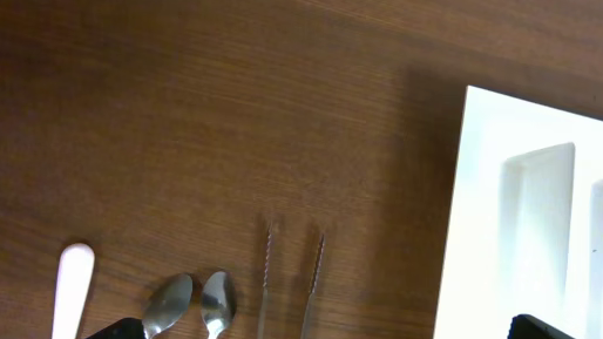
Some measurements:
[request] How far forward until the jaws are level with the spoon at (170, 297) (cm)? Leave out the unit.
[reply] 14.1
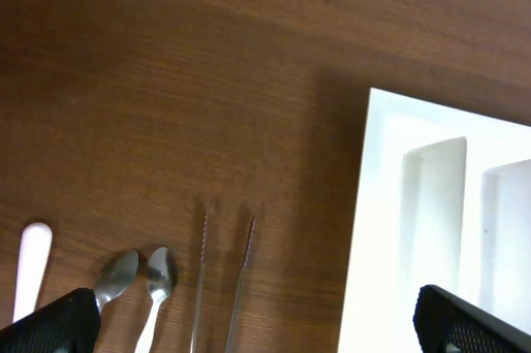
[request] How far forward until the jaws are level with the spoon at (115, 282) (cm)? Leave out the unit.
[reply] 13.3
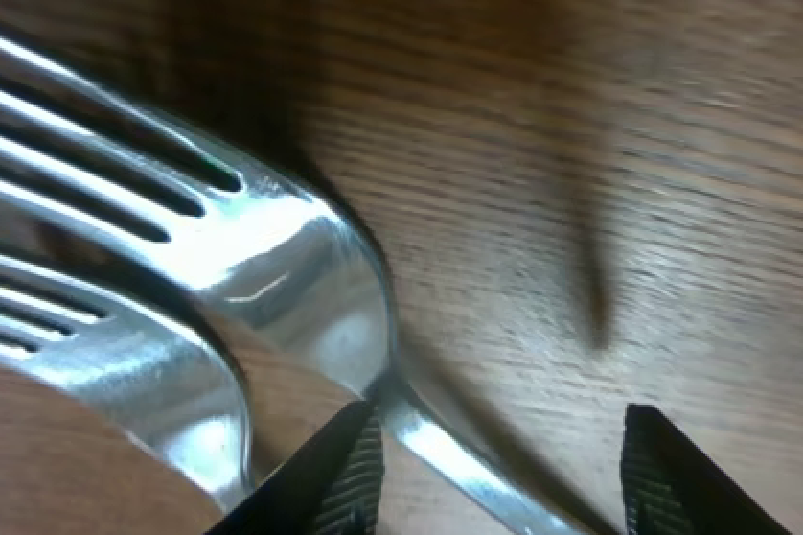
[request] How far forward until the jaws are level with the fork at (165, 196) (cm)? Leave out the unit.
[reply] 0.7
